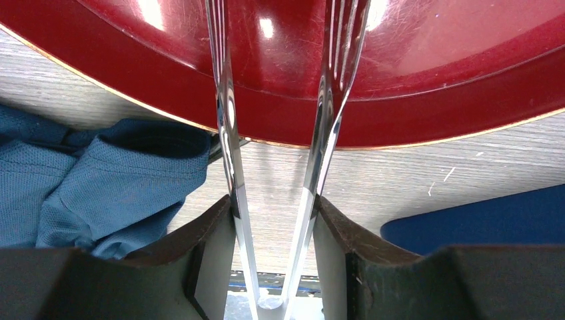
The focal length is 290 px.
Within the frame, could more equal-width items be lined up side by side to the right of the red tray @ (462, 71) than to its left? no
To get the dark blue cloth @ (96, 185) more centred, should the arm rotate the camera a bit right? no
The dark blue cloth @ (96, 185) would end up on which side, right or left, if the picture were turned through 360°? left
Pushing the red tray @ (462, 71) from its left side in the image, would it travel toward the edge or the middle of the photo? the edge
